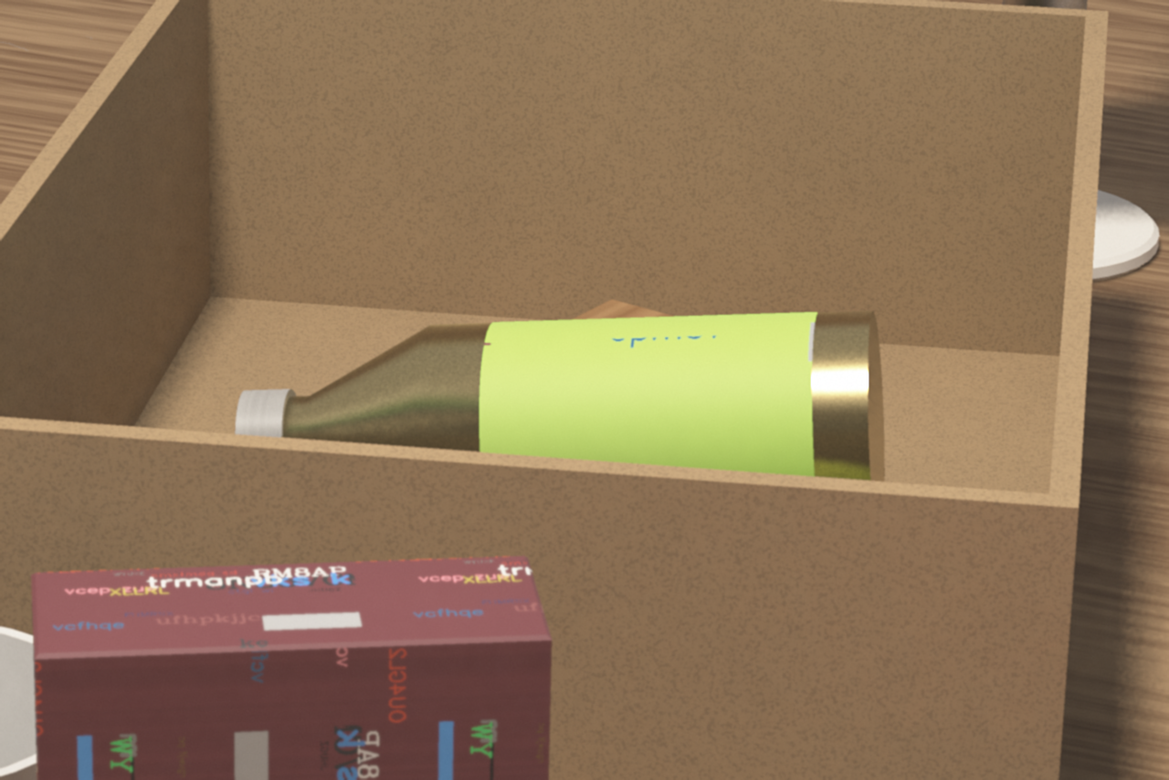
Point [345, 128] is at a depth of 1.42 m.
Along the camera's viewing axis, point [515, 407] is 1.16 m out.
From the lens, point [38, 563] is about 1.05 m away.
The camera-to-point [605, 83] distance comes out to 1.40 m.
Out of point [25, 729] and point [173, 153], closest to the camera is point [25, 729].
